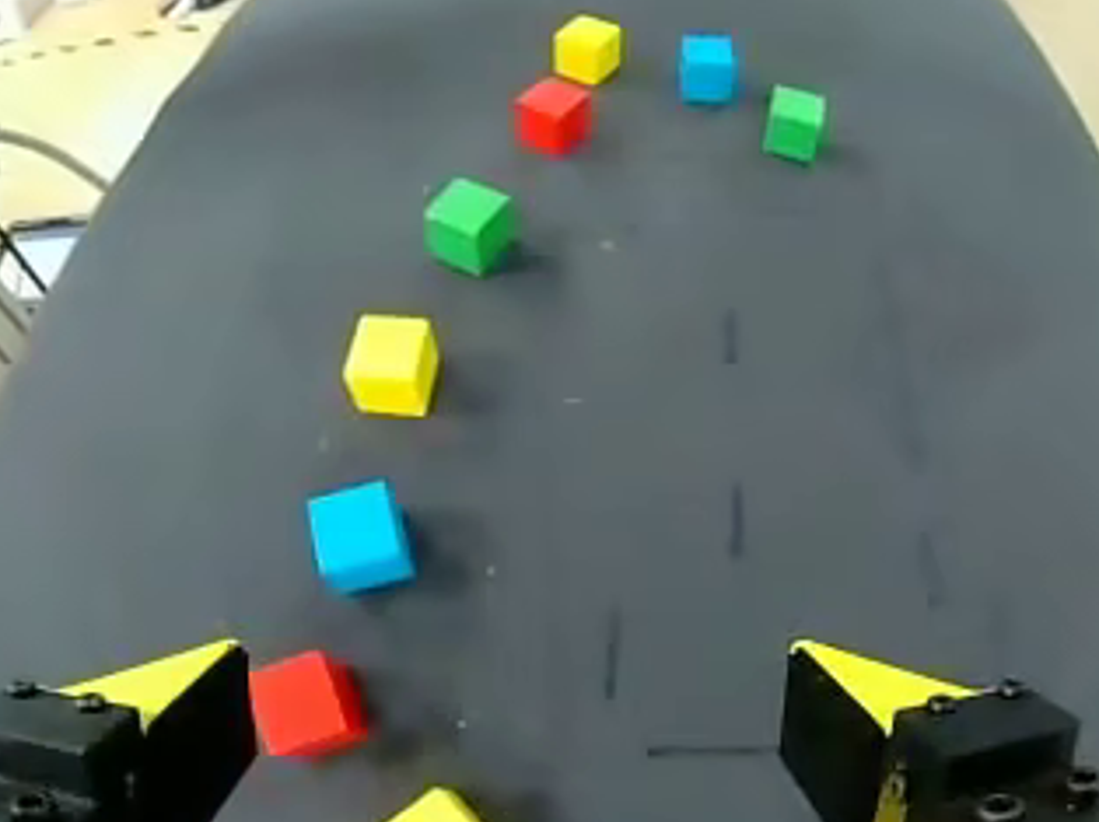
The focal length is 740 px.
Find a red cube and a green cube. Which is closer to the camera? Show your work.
Red cube: at (306, 708), depth ≈ 22.2 cm
Green cube: at (470, 218), depth ≈ 33.4 cm
Compare the depths: 22.2 < 33.4
Answer: red cube
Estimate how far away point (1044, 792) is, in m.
0.057
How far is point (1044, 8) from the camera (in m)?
1.906
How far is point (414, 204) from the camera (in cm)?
38.3
